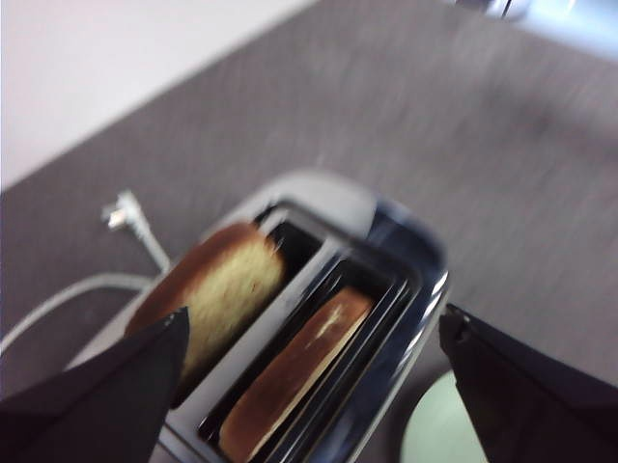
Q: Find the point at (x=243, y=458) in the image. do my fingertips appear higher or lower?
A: higher
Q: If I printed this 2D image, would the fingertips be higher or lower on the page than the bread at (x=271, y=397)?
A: higher
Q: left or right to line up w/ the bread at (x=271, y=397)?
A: left
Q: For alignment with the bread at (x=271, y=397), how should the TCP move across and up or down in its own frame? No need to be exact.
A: 2 cm to the left; 8 cm down
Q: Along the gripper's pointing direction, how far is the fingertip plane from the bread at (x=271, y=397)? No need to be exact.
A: 6 cm
